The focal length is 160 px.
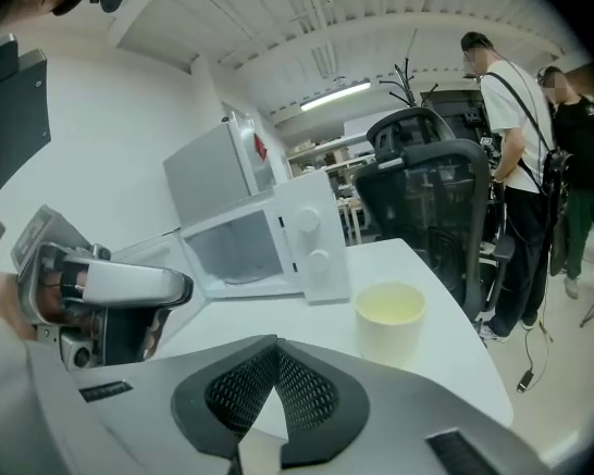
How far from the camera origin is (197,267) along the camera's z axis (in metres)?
0.455

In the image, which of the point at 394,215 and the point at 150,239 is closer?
the point at 150,239

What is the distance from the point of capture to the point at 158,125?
0.870 m

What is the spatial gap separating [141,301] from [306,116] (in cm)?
425.9

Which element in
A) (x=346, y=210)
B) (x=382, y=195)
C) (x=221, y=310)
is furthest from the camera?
(x=346, y=210)

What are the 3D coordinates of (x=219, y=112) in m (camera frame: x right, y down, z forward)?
(-0.720, -1.244, 1.298)

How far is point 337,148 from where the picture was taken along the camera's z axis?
3.321 m

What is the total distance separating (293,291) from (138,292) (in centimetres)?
33.1

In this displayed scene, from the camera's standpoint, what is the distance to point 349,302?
32.4 cm

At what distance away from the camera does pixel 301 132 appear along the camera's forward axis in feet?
11.318

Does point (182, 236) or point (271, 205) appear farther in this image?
point (182, 236)

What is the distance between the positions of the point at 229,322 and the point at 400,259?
49.6 cm

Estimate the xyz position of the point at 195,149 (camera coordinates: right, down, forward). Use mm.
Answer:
(-556, -510, 769)

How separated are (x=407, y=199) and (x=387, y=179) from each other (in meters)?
0.097

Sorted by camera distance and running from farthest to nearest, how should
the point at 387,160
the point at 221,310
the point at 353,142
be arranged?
the point at 353,142
the point at 387,160
the point at 221,310

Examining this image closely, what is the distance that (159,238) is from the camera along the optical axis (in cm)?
35.6

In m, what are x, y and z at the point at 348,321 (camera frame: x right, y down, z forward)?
(0.098, 0.152, 0.276)

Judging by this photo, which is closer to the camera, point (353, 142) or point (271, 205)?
point (271, 205)

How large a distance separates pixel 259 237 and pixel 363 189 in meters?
0.485

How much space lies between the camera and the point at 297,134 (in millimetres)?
3490

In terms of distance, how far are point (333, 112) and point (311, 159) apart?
3.950 feet

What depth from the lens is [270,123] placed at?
3.151m

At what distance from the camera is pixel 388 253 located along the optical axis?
0.487 metres
